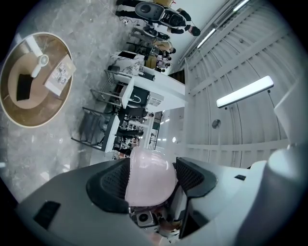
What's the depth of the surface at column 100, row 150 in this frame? Depth: 3.5 ft.
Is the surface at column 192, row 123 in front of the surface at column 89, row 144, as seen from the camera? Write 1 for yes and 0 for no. 0
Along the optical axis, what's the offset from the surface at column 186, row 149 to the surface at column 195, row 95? That's about 1.7 ft.
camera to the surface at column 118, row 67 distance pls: The surface at column 118, row 67 sits about 5.2 ft away.
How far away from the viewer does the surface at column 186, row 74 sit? Approximately 9.5 ft.
